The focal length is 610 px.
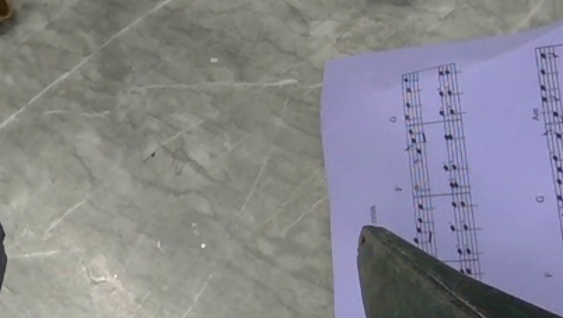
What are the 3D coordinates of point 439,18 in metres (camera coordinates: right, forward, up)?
(0.070, 0.287, 0.063)

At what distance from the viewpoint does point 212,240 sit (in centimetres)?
29.4

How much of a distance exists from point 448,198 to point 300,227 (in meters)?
0.066

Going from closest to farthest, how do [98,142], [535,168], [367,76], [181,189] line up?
[535,168]
[367,76]
[181,189]
[98,142]

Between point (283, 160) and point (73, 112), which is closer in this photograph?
point (283, 160)

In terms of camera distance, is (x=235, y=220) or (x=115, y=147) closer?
(x=235, y=220)

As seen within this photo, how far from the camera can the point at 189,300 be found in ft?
0.950

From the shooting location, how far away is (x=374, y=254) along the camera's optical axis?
13.7 cm

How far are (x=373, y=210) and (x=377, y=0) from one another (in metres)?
0.103

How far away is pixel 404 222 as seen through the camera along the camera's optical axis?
0.262 metres

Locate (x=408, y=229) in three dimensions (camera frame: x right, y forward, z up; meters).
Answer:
(0.052, 0.262, -0.029)

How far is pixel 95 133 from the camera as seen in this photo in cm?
32.8

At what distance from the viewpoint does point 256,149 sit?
29.8 cm

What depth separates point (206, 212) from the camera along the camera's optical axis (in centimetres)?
29.8

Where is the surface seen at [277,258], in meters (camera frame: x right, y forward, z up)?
(-0.002, 0.282, -0.046)

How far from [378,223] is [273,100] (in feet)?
0.265

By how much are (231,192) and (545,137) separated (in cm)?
13.7

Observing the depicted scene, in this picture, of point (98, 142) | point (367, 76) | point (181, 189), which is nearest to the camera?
point (367, 76)

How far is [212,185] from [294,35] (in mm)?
85

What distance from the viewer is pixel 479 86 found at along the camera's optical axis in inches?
10.30

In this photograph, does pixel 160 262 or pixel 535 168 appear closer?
pixel 535 168

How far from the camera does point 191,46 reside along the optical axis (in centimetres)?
32.3
